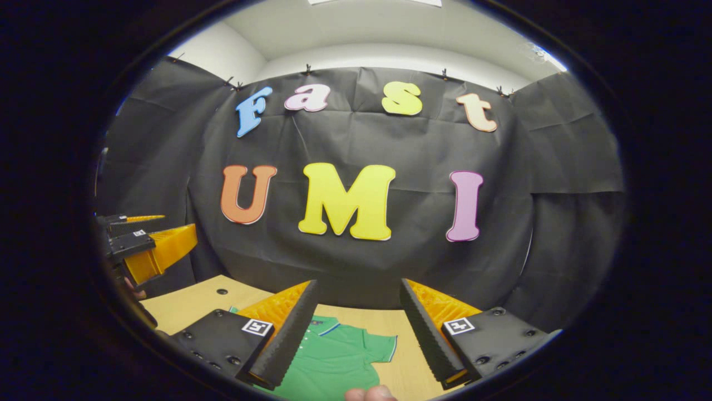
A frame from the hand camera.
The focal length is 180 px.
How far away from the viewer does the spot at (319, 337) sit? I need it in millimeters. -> 393mm
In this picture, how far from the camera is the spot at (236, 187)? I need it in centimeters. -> 65.4cm
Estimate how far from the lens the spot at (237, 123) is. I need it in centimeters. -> 68.7cm
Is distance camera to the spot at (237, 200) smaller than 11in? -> No
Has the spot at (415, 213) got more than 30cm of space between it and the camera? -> Yes
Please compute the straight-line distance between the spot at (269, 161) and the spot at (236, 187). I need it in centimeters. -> 20.4cm
